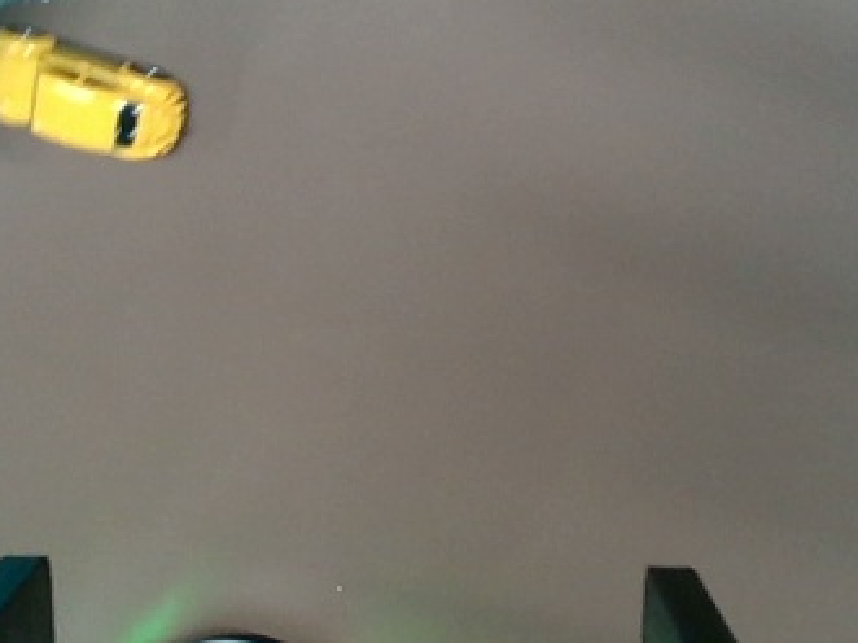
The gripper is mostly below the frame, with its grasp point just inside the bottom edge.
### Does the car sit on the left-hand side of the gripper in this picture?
yes

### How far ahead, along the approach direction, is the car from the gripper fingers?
Estimated 36.2 cm.

